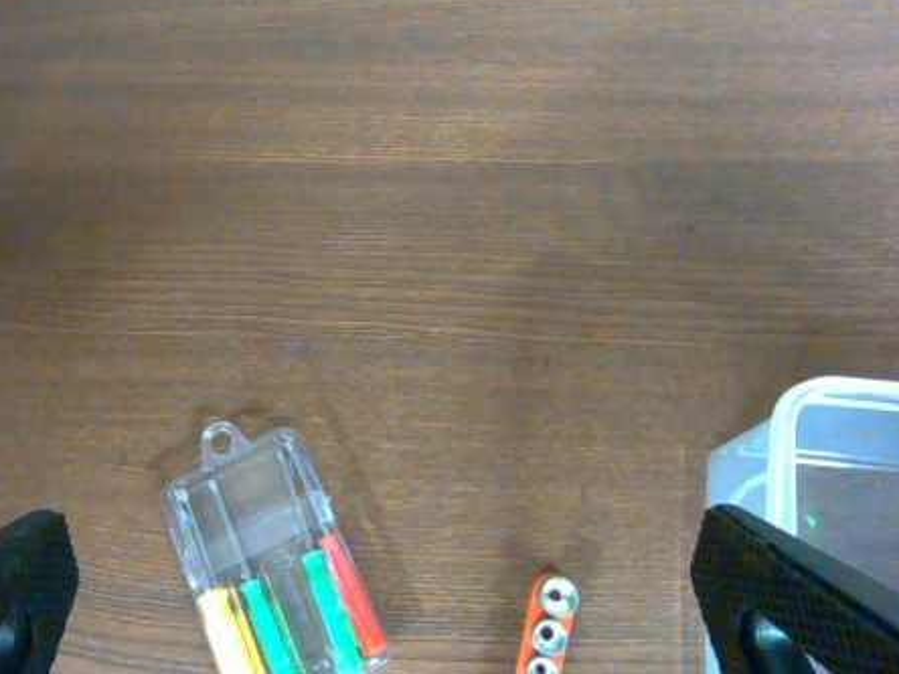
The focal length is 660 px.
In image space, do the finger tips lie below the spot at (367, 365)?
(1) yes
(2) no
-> (1) yes
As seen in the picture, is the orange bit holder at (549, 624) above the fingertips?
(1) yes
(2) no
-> (2) no
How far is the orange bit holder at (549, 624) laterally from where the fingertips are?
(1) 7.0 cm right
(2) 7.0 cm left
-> (1) 7.0 cm right
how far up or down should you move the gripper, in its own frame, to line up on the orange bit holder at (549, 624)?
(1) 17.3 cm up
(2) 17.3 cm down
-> (2) 17.3 cm down
